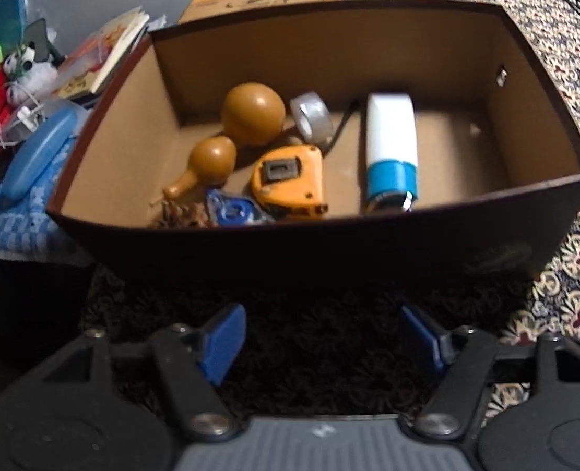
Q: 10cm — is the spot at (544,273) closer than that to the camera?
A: No.
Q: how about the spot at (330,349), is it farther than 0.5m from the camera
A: No.
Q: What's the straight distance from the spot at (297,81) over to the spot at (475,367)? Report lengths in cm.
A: Somewhere around 32.4cm.
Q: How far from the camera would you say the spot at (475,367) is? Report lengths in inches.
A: 3.1in or so.
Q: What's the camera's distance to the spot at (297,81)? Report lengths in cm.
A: Somewhere near 34.7cm.
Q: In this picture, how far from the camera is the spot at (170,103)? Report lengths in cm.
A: I'd say 36.5cm.
